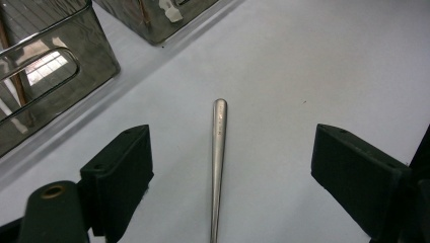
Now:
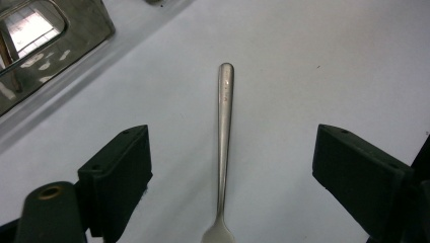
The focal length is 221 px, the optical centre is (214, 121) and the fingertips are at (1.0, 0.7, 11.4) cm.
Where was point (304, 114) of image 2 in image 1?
[292, 146]
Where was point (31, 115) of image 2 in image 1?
[41, 147]
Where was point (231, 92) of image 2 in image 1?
[225, 126]
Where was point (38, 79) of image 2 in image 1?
[49, 114]
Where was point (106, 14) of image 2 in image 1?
[114, 56]
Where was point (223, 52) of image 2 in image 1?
[218, 88]
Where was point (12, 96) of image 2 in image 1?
[25, 130]
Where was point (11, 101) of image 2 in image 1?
[23, 135]
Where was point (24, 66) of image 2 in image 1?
[39, 104]
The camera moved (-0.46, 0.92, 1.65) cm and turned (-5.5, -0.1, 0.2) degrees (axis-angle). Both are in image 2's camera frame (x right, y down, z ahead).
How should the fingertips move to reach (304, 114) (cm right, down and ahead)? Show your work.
Match in image 1: (292, 146)
Lens distortion: small
Without the rotation = (292, 146) rotated by (5.5, 0.1, -0.2) degrees = (292, 124)
Parallax in x = 292 - 304 = -12 px
Pixels from centre = 292 - 214 = 78 px
Depth = (focal length * move right - pixels from centre * move ahead) / parallax = (221 * (-0.46) - 78 * 1.65) / (-12) = (-101.66 - 128.7) / (-12) = -230.36 / (-12) = 19.2 cm
Right of the camera = (x - centre x) * depth / focal length = (304 - 214) * 19.2 / 221 = 7.8 cm
Down from the camera = (y - centre y) * depth / focal length = (114 - 121) * 19.2 / 221 = -0.6 cm
From the fingertips = (right, down, depth) - fingertips = (7.8, -0.6, 19.2) - (1.0, 0.7, 11.4) = (6.8, -1.3, 7.8) cm
Would the fingertips close on that exact spot? no
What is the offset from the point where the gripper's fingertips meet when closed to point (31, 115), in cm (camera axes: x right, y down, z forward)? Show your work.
Match in image 1: (41, 147)
Lens distortion: small, but the parallax is too slight for a reliable depth
Depth ~ 17.3 cm
Right of the camera ~ -14.5 cm
Down from the camera ~ -0.5 cm
From the fingertips = (right, down, depth) - fingertips = (-14.5, -0.5, 17.3) - (1.0, 0.7, 11.4) = (-15.5, -1.2, 5.9) cm
Would the fingertips close on that exact spot? no
